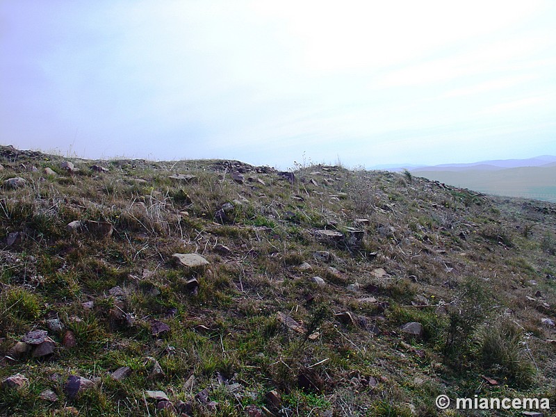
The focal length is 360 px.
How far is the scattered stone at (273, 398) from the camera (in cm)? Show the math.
Opposite edges: (274, 390), (274, 407)
True size ~ 11.3 cm
Size in pixels = 407 - 390 = 17 px
Distance from the camera = focal length * true size / size in pixels = 360 * 11.3 / 17 = 239.3 cm
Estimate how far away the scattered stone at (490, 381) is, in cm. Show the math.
Opposite edges: (481, 376), (498, 385)
True size ~ 14.8 cm
Size in pixels = sqrt((498 - 481)**2 + (385 - 376)**2) = 19 px
Distance from the camera = focal length * true size / size in pixels = 360 * 14.8 / 19 = 280.4 cm
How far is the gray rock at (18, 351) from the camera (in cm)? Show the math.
Opposite edges: (25, 342), (14, 358)
True size ~ 13.1 cm
Size in pixels = sqrt((25 - 14)**2 + (358 - 342)**2) = 19 px
Distance from the camera = focal length * true size / size in pixels = 360 * 13.1 / 19 = 248.2 cm
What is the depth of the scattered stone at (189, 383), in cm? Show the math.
Opposite edges: (194, 375), (183, 389)
True size ~ 11.7 cm
Size in pixels = sqrt((194 - 183)**2 + (389 - 375)**2) = 18 px
Distance from the camera = focal length * true size / size in pixels = 360 * 11.7 / 18 = 234.0 cm
